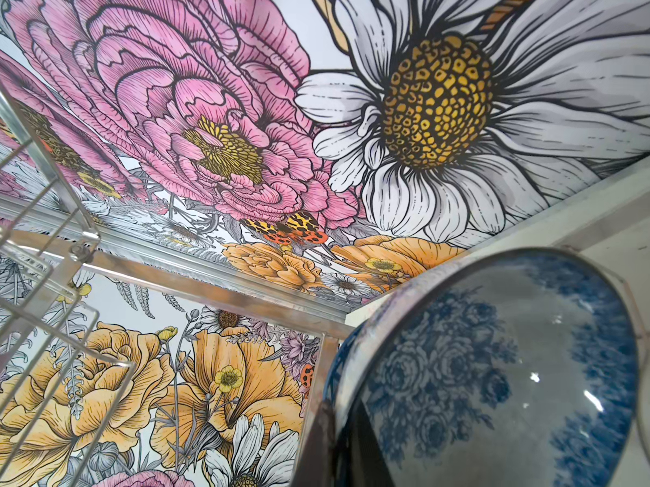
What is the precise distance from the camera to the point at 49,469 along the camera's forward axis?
22.18 inches

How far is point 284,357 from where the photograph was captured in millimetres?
729

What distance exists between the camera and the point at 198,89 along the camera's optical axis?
0.833ft

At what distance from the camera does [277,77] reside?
21.9 centimetres

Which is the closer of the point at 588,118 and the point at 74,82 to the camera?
the point at 588,118

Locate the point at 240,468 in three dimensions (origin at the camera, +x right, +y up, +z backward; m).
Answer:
(-0.197, -0.495, -0.626)

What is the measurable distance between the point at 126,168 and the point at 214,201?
5.12 inches

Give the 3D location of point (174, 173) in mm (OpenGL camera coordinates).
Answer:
(-208, 90, -398)

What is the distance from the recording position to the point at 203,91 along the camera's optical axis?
254 mm

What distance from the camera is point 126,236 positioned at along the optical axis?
71.7cm

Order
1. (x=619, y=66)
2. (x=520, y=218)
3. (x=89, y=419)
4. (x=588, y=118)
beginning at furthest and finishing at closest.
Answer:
1. (x=89, y=419)
2. (x=520, y=218)
3. (x=588, y=118)
4. (x=619, y=66)

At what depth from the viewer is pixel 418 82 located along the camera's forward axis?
0.613ft

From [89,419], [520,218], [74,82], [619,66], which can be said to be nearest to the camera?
[619,66]

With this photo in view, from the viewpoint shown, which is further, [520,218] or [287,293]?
[287,293]

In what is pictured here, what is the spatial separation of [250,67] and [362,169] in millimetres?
124

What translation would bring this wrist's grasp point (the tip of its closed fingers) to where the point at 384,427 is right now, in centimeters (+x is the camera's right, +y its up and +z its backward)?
(2.0, -1.7, -1.8)

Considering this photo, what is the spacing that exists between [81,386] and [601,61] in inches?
36.36

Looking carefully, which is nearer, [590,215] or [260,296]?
[590,215]

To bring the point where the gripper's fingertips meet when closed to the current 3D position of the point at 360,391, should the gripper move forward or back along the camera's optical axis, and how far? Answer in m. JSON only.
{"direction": "back", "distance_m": 0.017}

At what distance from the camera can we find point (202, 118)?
11.22 inches

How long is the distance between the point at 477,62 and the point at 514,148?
0.245ft

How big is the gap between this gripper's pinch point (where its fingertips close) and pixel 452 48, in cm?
19.3

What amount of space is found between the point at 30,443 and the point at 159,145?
67.5 cm

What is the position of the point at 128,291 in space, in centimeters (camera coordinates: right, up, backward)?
(-48.7, -11.4, -70.4)

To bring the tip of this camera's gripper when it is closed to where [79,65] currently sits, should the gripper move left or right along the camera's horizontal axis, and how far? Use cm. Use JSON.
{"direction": "left", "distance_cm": 22.9}

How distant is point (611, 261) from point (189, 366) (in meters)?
0.78

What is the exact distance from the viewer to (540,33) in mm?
145
